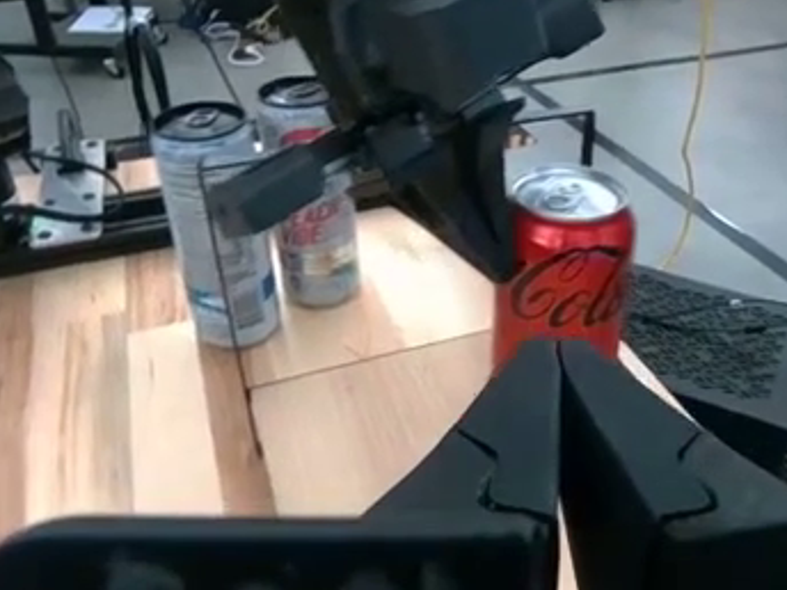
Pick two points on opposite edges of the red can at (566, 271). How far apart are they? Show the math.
True size ≈ 5.0 cm
Edge pixels: (518, 265), (627, 279)
Size in pixels = √((627 − 518)² + (279 − 265)²) = 110 px
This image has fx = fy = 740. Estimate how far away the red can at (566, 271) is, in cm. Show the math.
Depth = focal length × true size ÷ size in pixels = 740 × 5.0 ÷ 110 = 33.6 cm
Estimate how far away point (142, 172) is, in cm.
67.3
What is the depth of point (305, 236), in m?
0.500
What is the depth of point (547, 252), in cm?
33.1
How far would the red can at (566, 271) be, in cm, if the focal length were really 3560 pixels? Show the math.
Depth = focal length × true size ÷ size in pixels = 3560 × 5.0 ÷ 110 = 161.8 cm
